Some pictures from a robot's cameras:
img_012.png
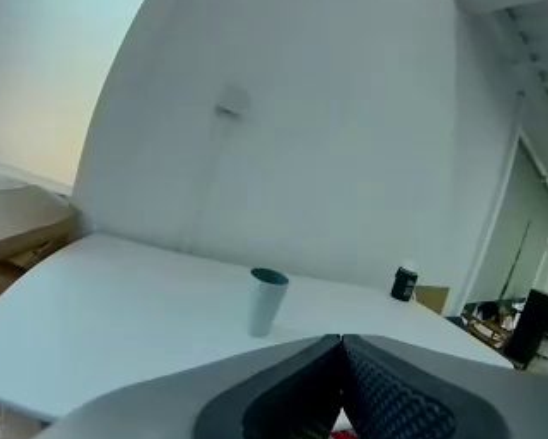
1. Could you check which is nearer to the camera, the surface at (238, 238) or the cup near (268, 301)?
the cup near (268, 301)
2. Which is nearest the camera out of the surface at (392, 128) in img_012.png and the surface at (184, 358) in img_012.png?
the surface at (184, 358) in img_012.png
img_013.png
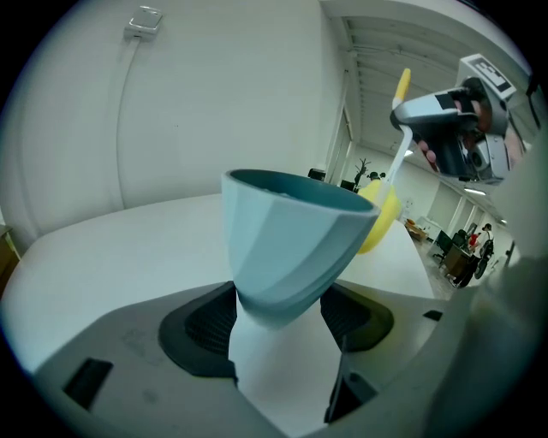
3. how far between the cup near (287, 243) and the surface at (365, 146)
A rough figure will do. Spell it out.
four hundred eighty-two centimetres
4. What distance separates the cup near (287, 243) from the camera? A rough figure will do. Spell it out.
four centimetres
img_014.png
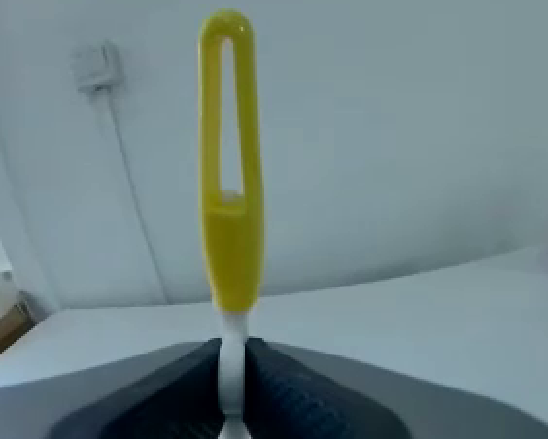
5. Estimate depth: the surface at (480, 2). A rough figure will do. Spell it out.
forty-five centimetres
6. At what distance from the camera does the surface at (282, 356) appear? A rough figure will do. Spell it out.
ten centimetres
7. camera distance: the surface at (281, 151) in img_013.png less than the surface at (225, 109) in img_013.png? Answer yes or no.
no
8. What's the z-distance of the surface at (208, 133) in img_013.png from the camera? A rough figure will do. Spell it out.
thirty-four centimetres
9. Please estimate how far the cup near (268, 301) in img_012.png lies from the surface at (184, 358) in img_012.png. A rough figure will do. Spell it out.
seventeen centimetres
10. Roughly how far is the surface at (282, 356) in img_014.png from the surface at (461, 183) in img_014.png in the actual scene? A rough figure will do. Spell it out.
sixty-one centimetres
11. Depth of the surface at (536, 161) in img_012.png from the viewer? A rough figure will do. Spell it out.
one hundred eighty-nine centimetres
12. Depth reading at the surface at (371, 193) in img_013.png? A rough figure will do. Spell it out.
thirteen centimetres
